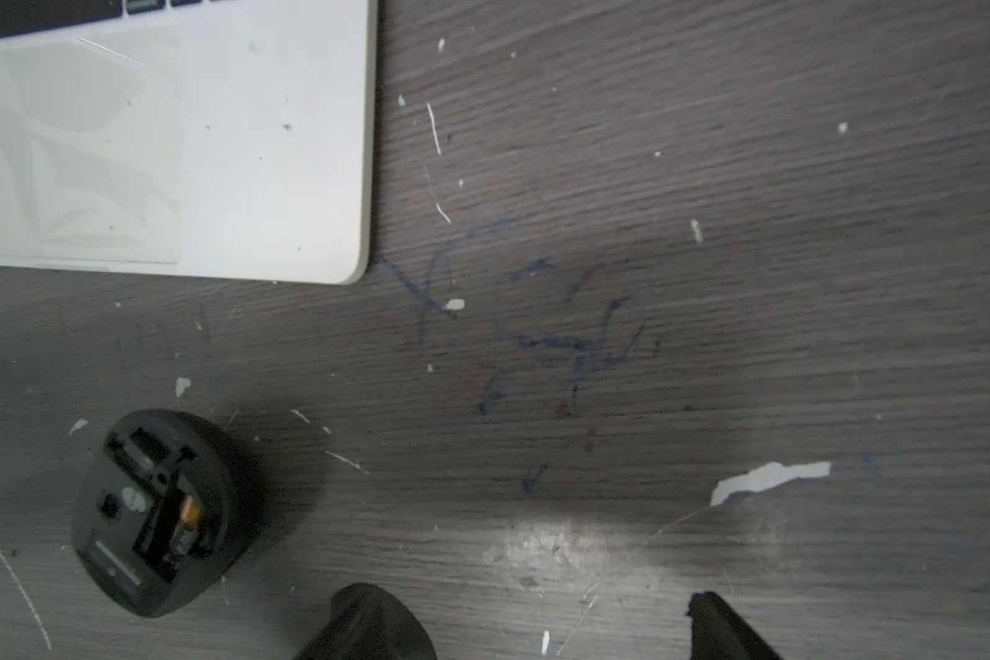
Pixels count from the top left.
Estimate the vertical offset, in the gripper's own frame, from the end-effector axis to the silver laptop.
(A) down: 3.8in
(B) up: 3.8in
B
does the gripper need to shift right to line up with the silver laptop
(A) Yes
(B) No
B
Check the distance from my fingertips to the wireless mouse receiver.
(A) 5.9in
(B) 3.3in
A
From the camera, how far is the silver laptop?
(A) 3.3in
(B) 12.6in
(C) 24.6in
(D) 6.4in
D
